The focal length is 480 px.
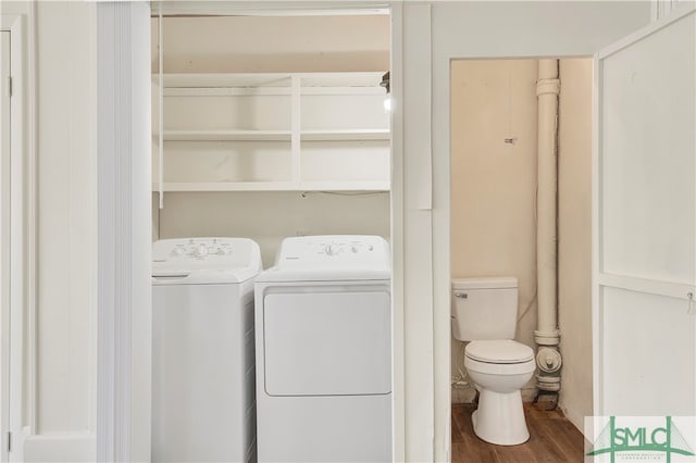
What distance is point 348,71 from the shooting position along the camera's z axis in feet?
9.55

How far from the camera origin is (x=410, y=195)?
1801 mm

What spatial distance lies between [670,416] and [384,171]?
1.83 metres

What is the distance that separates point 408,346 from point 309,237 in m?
1.07

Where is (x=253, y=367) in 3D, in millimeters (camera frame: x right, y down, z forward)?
(-458, 665, 2348)

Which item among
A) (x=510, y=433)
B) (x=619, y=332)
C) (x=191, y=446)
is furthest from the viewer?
(x=510, y=433)

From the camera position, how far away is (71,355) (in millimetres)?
1852

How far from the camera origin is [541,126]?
295 centimetres

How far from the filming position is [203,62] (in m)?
2.92

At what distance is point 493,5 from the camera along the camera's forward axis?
1.79 m

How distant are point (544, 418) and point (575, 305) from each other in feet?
2.25

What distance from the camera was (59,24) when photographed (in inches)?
72.9

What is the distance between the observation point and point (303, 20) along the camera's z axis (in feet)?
9.61

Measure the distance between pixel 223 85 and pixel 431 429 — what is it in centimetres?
215

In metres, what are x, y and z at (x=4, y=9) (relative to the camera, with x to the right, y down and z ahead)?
(-1.31, -0.85, 1.84)

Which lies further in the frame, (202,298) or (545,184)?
(545,184)

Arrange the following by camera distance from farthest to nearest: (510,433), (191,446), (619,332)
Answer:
(510,433)
(191,446)
(619,332)

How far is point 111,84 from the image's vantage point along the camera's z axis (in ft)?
5.73

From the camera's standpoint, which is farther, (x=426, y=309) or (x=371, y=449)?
(x=371, y=449)

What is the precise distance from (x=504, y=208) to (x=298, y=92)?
1446 mm

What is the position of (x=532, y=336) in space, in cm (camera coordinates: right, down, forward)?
(117, 67, 306)

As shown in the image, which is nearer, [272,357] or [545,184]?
[272,357]

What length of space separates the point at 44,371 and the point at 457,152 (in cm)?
243
